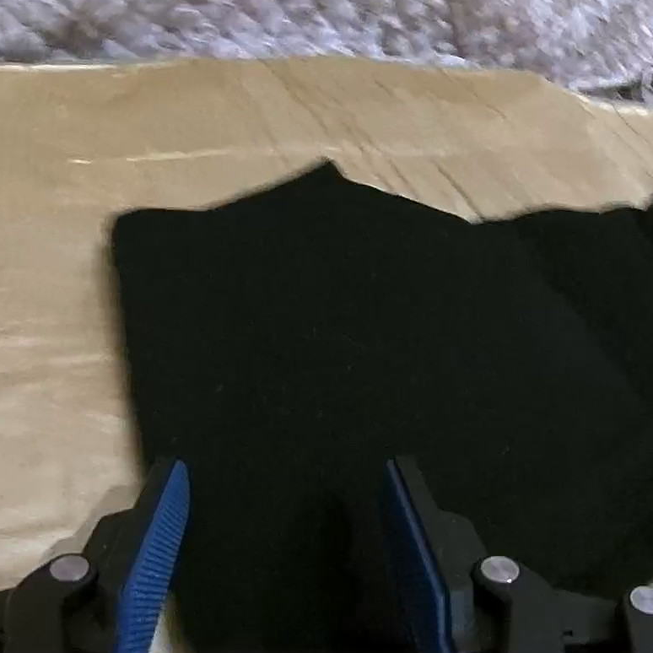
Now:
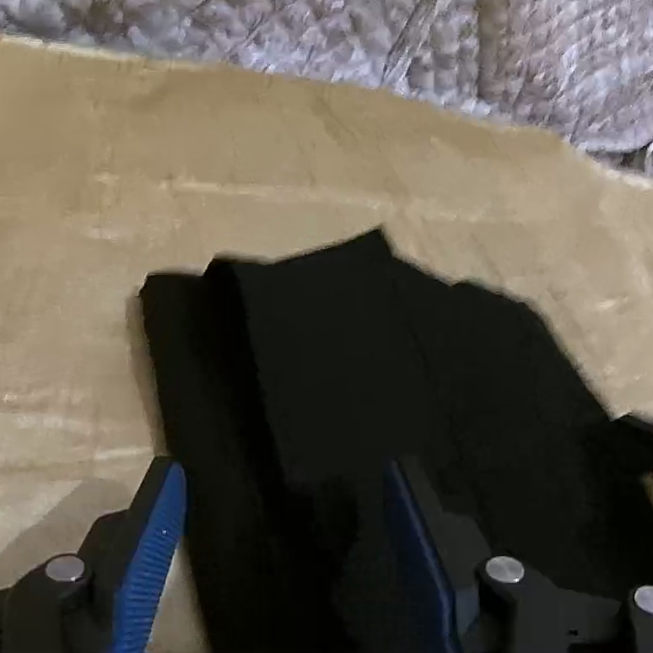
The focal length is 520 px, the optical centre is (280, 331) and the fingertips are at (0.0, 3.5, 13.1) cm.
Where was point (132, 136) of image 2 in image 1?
[105, 128]
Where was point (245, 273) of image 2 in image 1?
[198, 218]
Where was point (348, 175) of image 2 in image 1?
[310, 132]
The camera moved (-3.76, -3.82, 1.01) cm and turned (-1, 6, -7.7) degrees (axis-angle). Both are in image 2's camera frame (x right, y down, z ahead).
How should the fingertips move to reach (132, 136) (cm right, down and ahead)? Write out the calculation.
In image 1: (105, 128)
Lens distortion: too large to triangulate
Estimated depth ≈ 26.4 cm
Right of the camera ≈ -8.2 cm
Down from the camera ≈ -10.8 cm
From the fingertips = (right, down, depth) − fingertips = (-8.2, -10.8, 26.4) − (0.0, 3.5, 13.1) = (-8.2, -14.3, 13.3) cm
Would closing now pinch that exact spot? no
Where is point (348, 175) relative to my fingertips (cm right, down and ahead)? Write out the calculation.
In image 1: (310, 132)
Lens distortion: small
With the camera's turn undone = (310, 132) rotated by (1, -6, 7.7) degrees = (283, 124)
Disparity in x = 283 − 348 = -65 px
Pixels from centre = 283 − 280 = 3 px
Depth = (focal length × move right − pixels from centre × move ahead) / disparity = (520 × (-3.76) − 3 × 1.01) / (-65) = (-1955.2 − 3.03) / (-65) = -1958.23 / (-65) = 30.1 cm
Right of the camera ≈ 4.1 cm
Down from the camera ≈ -9.5 cm
From the fingertips = (right, down, depth) − fingertips = (4.1, -9.5, 30.1) − (0.0, 3.5, 13.1) = (4.1, -13.0, 17.0) cm
Would closing now pinch that exact spot? no
